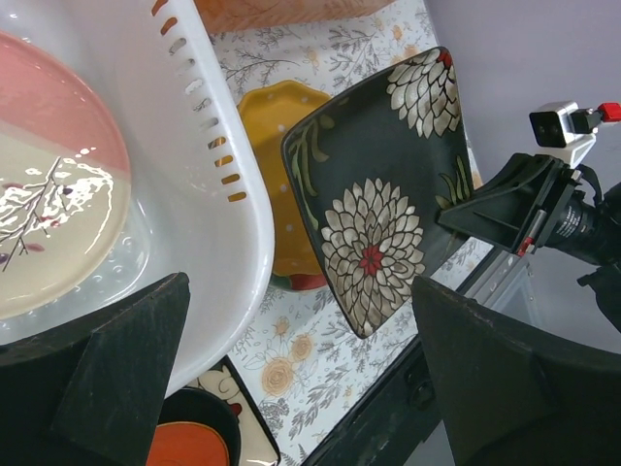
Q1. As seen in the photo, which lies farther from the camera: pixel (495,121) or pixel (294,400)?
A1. Pixel (495,121) is more distant.

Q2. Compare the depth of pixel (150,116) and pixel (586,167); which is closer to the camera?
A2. Pixel (150,116) is closer to the camera.

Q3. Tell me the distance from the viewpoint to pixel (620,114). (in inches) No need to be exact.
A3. Somewhere near 14 inches.

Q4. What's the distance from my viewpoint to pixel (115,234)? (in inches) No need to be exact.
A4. 12 inches.

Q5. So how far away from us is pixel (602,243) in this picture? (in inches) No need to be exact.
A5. Approximately 15 inches.

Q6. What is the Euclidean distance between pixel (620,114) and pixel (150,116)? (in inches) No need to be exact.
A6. That's roughly 16 inches.

